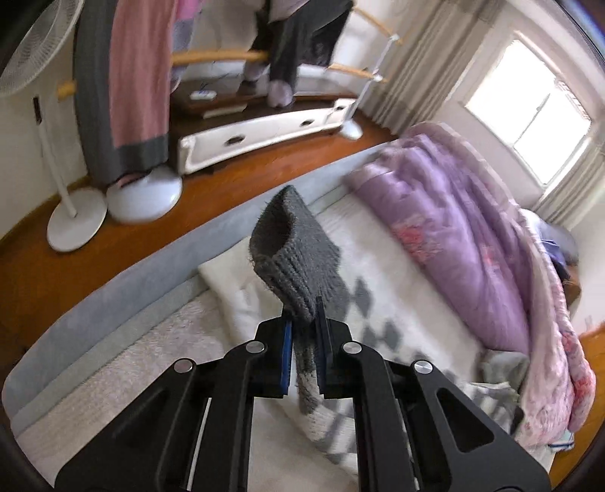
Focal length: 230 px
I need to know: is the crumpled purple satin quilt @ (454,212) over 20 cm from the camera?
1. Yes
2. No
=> 1
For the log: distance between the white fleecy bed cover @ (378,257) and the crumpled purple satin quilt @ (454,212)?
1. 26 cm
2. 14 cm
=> 1
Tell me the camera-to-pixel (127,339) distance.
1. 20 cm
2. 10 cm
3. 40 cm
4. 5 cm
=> 1
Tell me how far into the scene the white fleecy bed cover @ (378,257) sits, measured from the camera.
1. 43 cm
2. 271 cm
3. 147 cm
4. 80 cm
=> 1
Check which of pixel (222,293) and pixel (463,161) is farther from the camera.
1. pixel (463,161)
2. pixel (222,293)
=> 1
